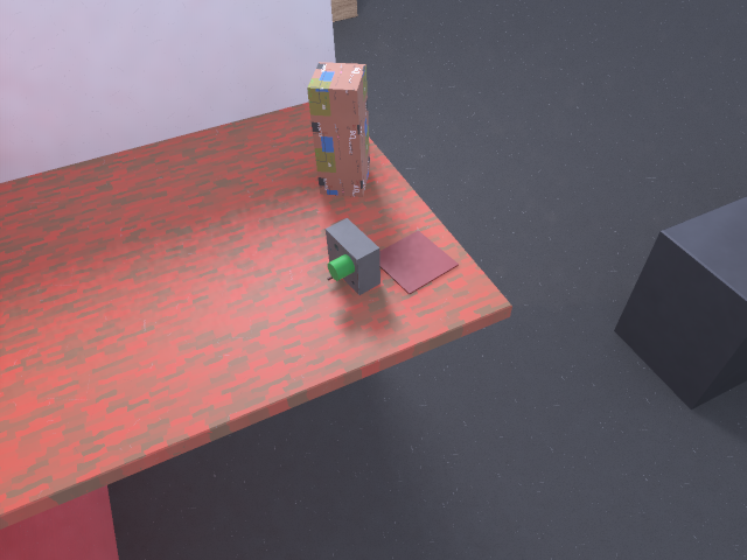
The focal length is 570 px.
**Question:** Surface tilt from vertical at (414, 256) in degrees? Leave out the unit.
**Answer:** 90

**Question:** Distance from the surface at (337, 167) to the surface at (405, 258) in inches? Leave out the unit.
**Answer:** 8

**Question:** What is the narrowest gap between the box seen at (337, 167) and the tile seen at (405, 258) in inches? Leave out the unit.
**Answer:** 5

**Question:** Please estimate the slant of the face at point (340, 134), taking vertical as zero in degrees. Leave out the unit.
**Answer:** 0

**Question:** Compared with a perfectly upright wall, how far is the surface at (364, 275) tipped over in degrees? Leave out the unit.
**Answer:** 0

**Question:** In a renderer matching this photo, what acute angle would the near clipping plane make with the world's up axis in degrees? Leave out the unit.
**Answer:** 47

